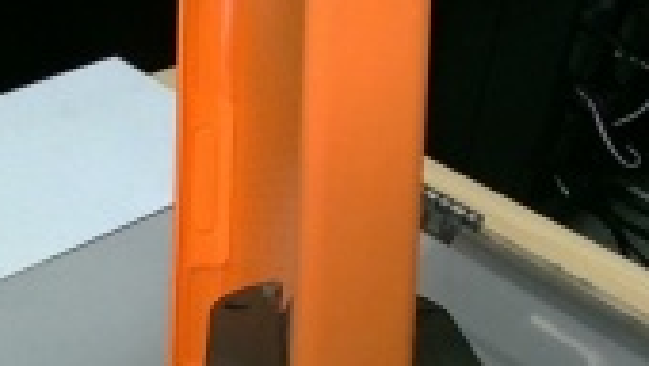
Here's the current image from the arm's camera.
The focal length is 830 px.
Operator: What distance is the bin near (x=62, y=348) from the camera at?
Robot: Close to 28.4 cm.
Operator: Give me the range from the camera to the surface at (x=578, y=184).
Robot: Maybe 168.1 cm.
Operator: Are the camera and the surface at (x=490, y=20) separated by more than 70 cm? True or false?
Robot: true
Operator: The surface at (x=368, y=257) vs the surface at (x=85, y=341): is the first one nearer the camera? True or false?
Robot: true
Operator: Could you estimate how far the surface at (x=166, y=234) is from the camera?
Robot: 29.9 cm, roughly.
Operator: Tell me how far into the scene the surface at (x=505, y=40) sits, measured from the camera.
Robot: Looks like 151.9 cm.
